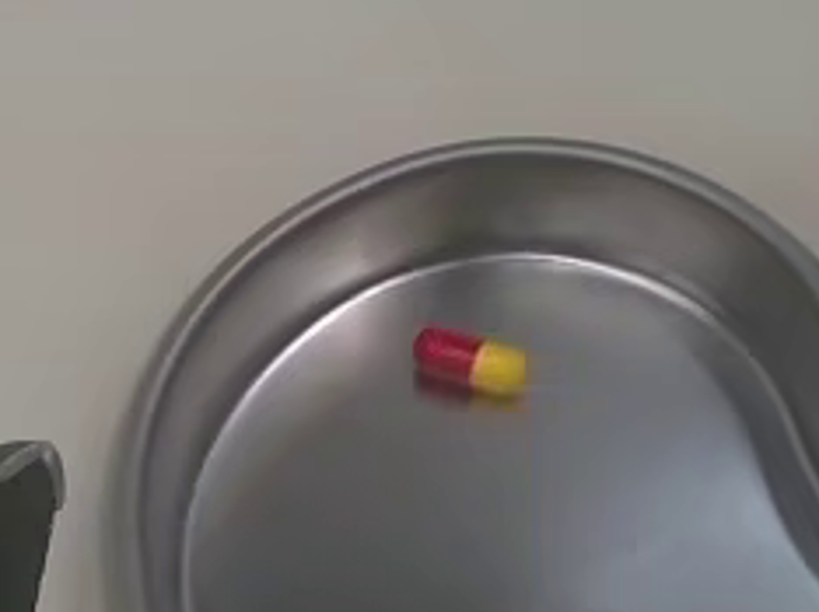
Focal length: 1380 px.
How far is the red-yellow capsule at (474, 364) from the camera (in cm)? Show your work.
Physical size ≈ 1.8 cm
Edges: (413, 349), (525, 377)
Size in pixels = √((525 - 413)² + (377 - 349)²) = 115 px
Depth = focal length · physical size / size in pixels = 1380 · 1.8 / 115 = 21.6 cm
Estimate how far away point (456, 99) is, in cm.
26.0
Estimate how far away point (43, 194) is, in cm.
24.9
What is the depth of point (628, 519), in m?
0.205
